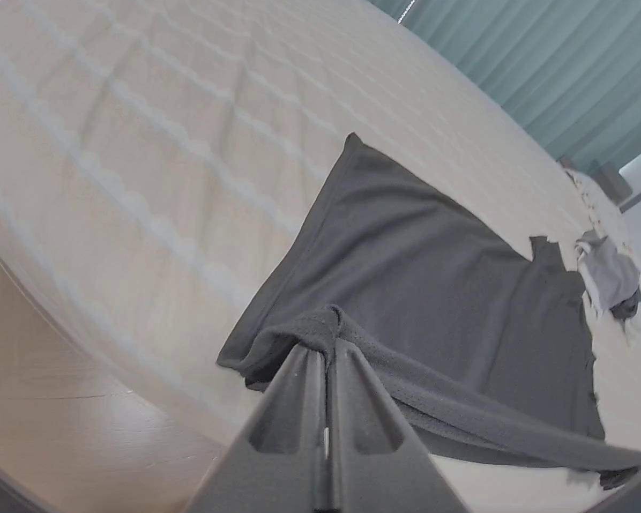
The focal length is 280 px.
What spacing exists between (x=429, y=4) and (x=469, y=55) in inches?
14.22

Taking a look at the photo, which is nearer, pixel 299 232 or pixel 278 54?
pixel 299 232

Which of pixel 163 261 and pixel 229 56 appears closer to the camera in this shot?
pixel 163 261

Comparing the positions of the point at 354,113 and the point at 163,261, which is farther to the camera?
the point at 354,113

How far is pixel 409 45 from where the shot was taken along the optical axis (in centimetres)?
78.1

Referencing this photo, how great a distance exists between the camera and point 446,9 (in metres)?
1.011

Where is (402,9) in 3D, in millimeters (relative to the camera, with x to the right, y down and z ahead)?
(450, -1301, 1094)

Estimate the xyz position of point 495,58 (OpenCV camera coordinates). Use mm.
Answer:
(964, -1031, 1102)

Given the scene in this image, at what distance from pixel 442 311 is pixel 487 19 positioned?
1.613 metres

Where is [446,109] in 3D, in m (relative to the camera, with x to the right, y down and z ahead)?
(0.313, -0.349, 0.582)

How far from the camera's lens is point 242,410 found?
0.568 ft

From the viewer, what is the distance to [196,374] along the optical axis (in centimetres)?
16.8

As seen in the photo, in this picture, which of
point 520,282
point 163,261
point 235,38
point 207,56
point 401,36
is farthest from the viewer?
point 401,36

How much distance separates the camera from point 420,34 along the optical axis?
3.804 ft

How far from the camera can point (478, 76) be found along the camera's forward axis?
121.3 cm

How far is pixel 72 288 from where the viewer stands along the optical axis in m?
0.153

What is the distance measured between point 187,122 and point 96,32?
19.3 cm

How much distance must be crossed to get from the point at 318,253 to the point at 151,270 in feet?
0.424

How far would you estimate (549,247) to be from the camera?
0.473 m

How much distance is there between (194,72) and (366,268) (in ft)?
0.933

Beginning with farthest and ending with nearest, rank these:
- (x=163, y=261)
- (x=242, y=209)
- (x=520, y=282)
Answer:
1. (x=520, y=282)
2. (x=242, y=209)
3. (x=163, y=261)

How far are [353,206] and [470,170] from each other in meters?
0.329

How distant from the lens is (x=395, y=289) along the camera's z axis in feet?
0.854
